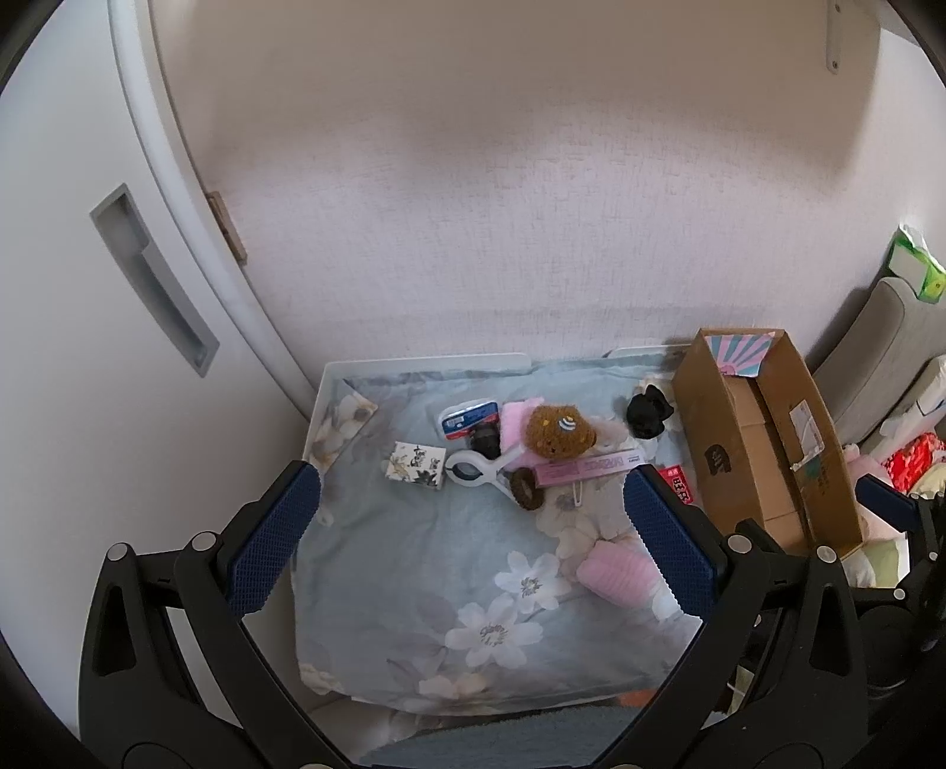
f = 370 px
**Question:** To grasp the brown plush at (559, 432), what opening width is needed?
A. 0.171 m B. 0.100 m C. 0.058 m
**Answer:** C

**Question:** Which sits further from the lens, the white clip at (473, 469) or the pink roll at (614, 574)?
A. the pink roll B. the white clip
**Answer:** B

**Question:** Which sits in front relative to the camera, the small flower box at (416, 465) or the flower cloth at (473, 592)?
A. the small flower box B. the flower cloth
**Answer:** B

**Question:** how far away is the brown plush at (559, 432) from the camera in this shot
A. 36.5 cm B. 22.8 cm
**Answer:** A

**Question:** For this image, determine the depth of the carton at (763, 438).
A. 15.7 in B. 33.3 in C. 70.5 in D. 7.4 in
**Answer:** A

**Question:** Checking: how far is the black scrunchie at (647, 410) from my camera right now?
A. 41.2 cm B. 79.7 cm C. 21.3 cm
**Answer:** A

